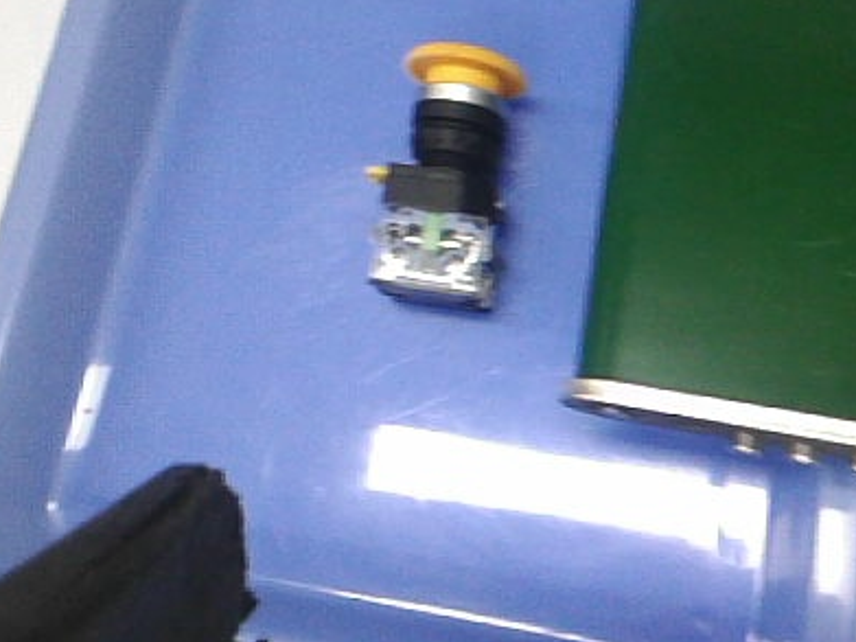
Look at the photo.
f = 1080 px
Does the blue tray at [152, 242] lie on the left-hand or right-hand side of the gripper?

Left

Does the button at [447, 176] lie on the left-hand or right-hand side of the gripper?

Left

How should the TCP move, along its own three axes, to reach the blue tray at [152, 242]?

Left by 14 centimetres; down by 4 centimetres; forward by 23 centimetres

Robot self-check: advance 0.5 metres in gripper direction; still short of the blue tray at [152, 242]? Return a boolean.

False

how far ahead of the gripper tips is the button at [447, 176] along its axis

21 centimetres

